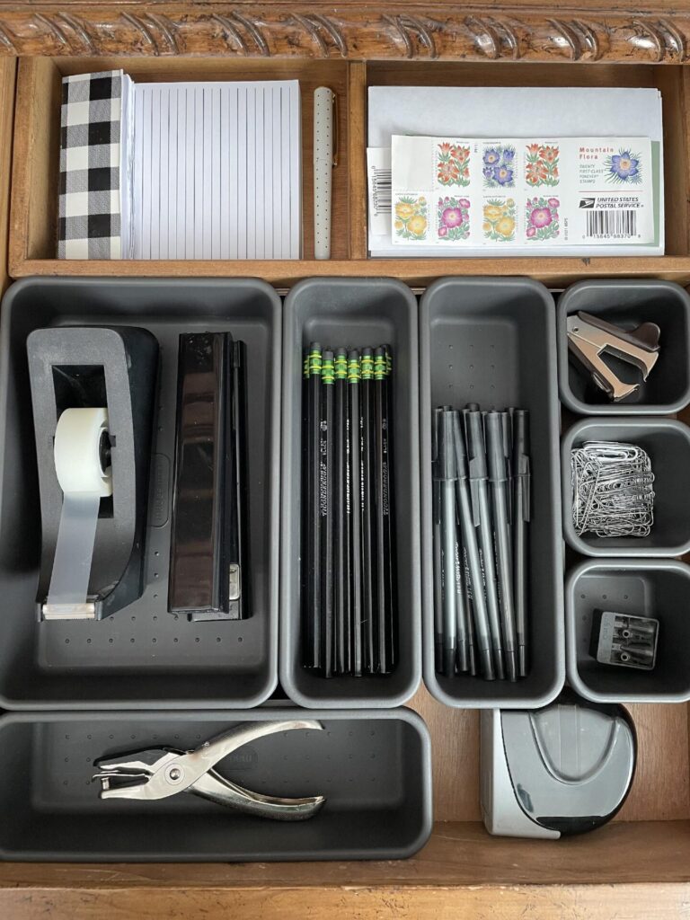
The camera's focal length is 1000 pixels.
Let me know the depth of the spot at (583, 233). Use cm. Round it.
Looks like 54cm.
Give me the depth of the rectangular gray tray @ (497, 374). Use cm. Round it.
Roughly 58cm.
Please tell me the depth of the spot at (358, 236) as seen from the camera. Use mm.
539mm.
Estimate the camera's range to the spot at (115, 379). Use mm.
I'd say 515mm.
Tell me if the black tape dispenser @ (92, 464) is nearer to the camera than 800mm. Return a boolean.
True
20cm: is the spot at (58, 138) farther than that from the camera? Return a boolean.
True
